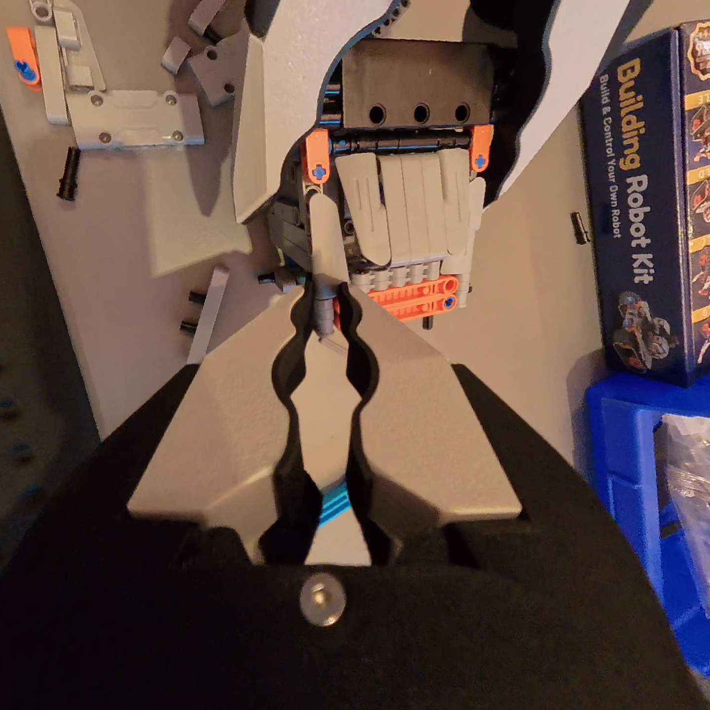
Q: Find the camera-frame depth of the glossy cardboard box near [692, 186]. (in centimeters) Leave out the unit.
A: 25.1
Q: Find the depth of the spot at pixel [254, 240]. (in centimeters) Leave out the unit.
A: 21.1
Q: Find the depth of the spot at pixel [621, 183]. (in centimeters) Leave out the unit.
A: 27.3
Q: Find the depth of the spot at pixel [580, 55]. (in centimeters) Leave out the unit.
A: 12.1
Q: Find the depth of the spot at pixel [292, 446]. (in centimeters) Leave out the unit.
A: 7.5
